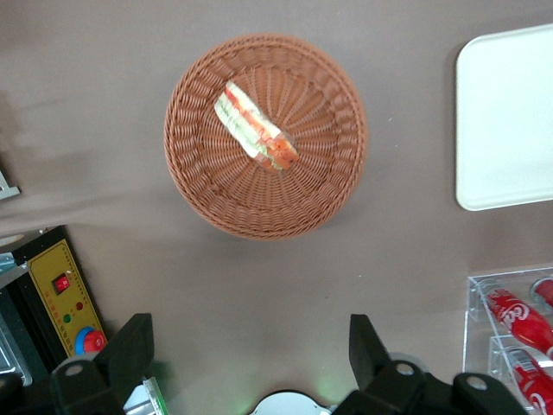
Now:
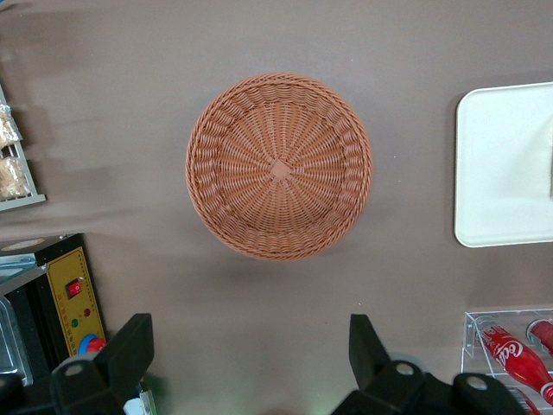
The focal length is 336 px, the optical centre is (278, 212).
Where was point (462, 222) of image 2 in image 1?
[464, 185]
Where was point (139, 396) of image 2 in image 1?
[143, 383]
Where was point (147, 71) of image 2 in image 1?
[111, 41]
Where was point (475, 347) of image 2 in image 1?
[479, 310]
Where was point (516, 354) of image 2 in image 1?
[521, 318]
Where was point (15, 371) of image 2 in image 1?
[12, 370]
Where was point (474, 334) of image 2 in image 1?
[478, 297]
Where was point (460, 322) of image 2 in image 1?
[463, 287]
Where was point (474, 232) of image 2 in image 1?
[477, 194]
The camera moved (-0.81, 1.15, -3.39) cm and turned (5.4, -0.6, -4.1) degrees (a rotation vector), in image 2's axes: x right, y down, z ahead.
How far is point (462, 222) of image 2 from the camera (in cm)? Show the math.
Match in image 1: (464, 185)
Lens distortion: small
With the camera's turn undone = (464, 185) rotated by (-5.4, 0.6, 4.1) degrees = (469, 230)
Shift in y = 230 - 222 = 8 px, too small to triangulate
Estimated depth ~ 58.5 cm
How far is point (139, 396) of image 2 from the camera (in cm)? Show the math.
Match in image 1: (143, 383)
Lens distortion: small
With the camera's turn undone = (143, 383) rotated by (-5.4, 0.6, 4.1) degrees = (126, 413)
Shift in y = 413 - 396 = 17 px
Pixels from centre = 413 - 212 = 201 px
Depth = (focal length * move down - pixels from centre * move ahead) / shift = (336 * 1.15 - 201 * (-3.39)) / 17 = (386.4 - (-681.39)) / 17 = 1067.79 / 17 = 62.8 cm
